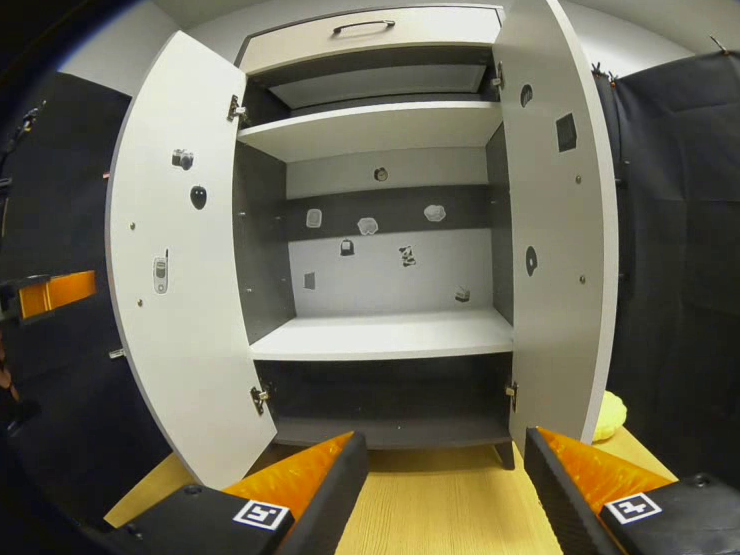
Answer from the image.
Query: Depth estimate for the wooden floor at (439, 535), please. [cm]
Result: roughly 35 cm
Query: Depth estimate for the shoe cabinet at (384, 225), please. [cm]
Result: roughly 75 cm
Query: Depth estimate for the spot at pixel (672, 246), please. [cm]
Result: roughly 63 cm
